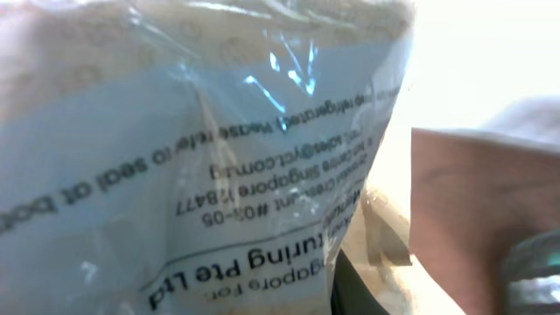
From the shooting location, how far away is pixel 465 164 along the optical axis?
46.4 cm

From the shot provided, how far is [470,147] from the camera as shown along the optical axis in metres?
0.48

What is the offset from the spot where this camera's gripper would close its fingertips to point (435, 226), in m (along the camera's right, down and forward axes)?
(0.226, 0.066, 0.320)

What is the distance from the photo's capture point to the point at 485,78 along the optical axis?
38.8cm

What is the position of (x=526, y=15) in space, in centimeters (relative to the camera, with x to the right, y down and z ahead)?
(26.7, -15.7, 30.8)

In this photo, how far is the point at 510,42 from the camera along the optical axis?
33.8 cm

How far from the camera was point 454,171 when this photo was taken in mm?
457

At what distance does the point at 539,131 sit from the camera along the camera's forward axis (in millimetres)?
449

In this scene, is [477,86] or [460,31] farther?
[477,86]

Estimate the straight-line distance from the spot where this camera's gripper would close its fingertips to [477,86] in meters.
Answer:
0.44

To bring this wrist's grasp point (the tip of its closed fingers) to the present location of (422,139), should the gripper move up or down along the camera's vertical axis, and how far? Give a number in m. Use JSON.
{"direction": "up", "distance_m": 0.066}

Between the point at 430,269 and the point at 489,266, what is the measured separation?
8.5 cm

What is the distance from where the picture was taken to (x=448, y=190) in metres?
0.44

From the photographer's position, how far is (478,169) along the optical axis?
0.46m

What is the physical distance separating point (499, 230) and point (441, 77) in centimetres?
24.1

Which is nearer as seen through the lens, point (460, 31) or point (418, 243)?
point (460, 31)

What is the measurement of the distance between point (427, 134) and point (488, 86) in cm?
11.6

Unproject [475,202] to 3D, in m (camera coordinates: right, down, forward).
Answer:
(0.298, 0.068, 0.434)

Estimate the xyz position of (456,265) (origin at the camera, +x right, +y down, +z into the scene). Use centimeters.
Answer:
(24.2, 14.9, 39.1)

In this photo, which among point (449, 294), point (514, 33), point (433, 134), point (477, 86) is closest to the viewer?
point (514, 33)

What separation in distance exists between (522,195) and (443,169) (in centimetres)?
12.4

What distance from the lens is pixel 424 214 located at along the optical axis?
0.42m

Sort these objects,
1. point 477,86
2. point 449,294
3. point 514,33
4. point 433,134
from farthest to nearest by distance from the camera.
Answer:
point 433,134, point 477,86, point 449,294, point 514,33

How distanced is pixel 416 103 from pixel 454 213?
0.18m

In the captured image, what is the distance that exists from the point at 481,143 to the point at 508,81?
0.13m

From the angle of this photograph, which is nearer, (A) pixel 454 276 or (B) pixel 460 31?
(B) pixel 460 31
